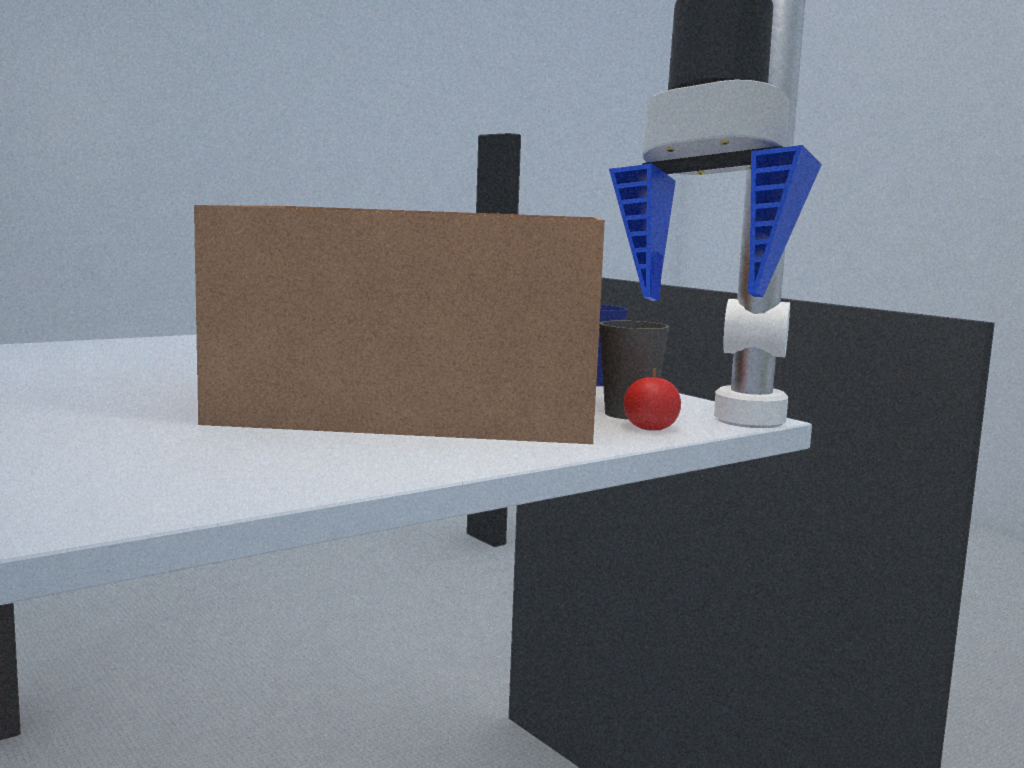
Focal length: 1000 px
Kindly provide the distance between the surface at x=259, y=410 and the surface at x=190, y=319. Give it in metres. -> Around 3.35 m.
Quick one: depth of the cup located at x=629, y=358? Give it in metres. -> It's roughly 1.09 m from the lens.
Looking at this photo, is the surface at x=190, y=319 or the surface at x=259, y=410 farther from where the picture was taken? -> The surface at x=190, y=319, it's more distant.
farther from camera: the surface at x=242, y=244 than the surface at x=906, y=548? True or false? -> false
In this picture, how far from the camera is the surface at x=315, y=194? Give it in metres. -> Depth: 4.32 m.
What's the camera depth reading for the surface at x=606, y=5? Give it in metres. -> Roughly 4.84 m.
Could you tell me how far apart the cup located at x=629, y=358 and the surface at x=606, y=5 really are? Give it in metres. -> Best guess: 4.18 m.
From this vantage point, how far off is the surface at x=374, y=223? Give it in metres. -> 0.96 m or so.
